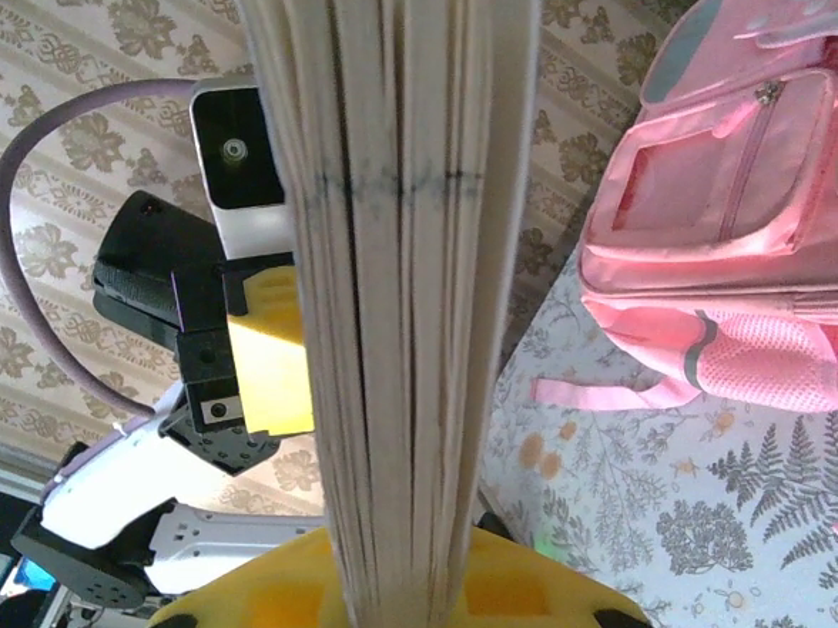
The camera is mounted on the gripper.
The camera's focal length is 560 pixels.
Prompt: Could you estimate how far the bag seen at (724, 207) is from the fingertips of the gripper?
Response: 32.4 centimetres from the fingertips.

